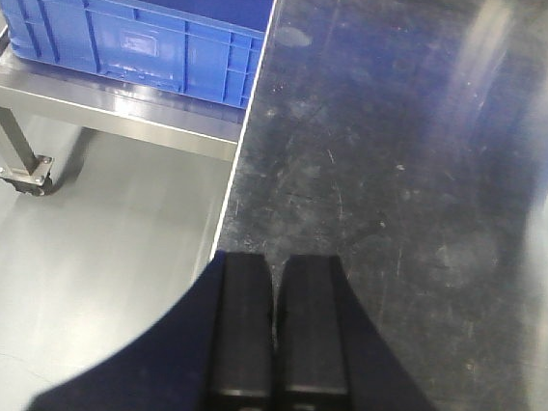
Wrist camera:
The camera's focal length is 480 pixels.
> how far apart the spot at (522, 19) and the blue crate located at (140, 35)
Around 489 mm
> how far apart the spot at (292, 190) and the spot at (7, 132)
Around 772 mm
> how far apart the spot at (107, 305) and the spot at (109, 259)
Around 104 mm
